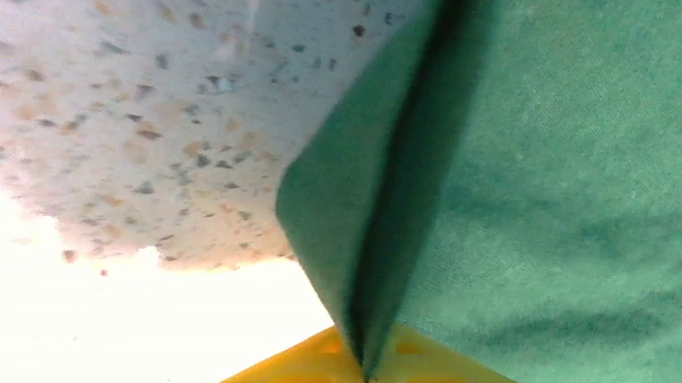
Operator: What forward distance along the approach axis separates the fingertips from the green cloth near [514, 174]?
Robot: 40 millimeters.
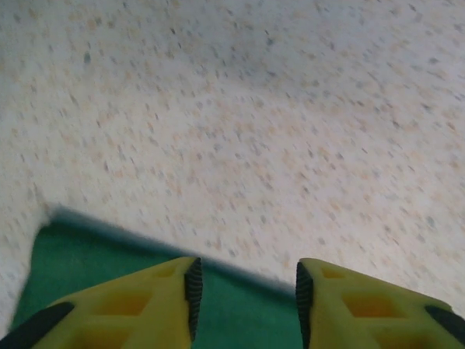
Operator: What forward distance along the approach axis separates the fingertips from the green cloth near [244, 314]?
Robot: 47 millimeters.
